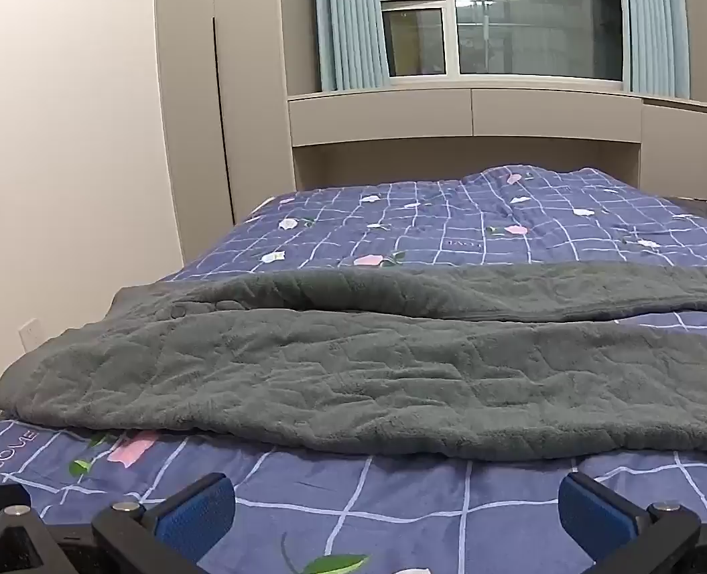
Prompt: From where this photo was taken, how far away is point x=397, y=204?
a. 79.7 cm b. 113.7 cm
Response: b

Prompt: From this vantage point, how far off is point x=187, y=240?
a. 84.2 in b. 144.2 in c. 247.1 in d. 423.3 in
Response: a

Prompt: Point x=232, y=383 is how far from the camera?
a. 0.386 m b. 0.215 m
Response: a

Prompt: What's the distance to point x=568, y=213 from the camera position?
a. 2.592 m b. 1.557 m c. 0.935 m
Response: c

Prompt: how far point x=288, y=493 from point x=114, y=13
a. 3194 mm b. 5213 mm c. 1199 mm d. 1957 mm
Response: d

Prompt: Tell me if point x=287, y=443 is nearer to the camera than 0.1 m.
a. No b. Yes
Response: a

